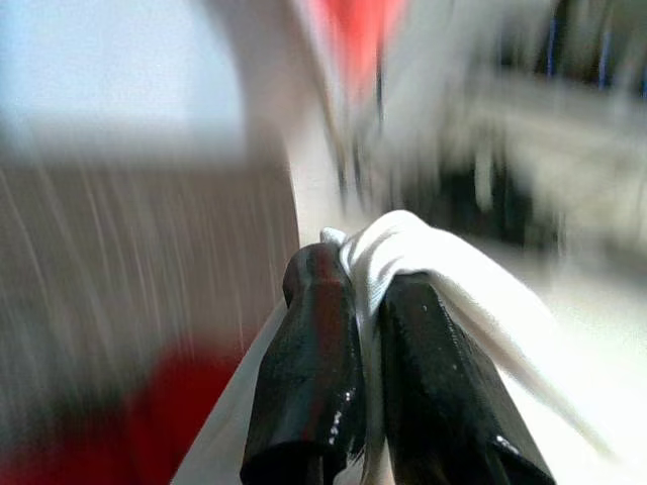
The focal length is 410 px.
1. how much deeper in the frame is point column 471, row 43 than point column 517, row 353
(in millimeters)
695
2. how much deeper in the frame is point column 479, row 20 than point column 309, row 291
(in millimeters)
711
3. Taking depth into account, what's the distance between point column 471, row 43 and point column 473, row 307, in millimeters?
842
4. If I'm looking through this camera, how far away is point column 473, row 307, in millimeters?
85
5. Point column 561, row 405 — depth, in millimeters?
90
6. What depth would a depth sensor at the camera report for point column 383, row 343, in millimeters?
71
